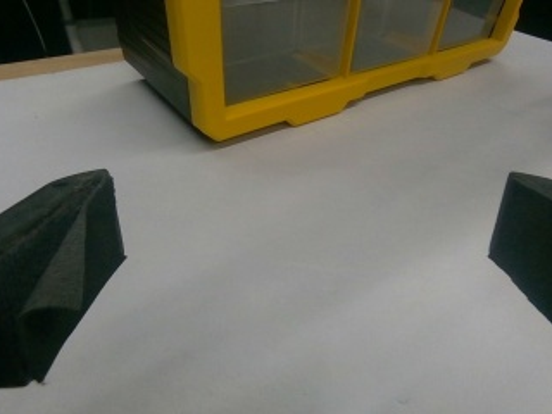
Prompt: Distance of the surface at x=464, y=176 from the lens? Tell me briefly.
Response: 259 millimeters.

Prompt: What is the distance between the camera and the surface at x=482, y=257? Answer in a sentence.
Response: The surface at x=482, y=257 sits about 200 millimeters away.

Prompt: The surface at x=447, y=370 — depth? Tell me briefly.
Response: Approximately 151 millimeters.

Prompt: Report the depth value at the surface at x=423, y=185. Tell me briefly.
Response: Close to 248 millimeters.

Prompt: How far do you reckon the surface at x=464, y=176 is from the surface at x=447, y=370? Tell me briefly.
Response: Around 153 millimeters, point to point.

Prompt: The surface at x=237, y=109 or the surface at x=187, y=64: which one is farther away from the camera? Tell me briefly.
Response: the surface at x=237, y=109

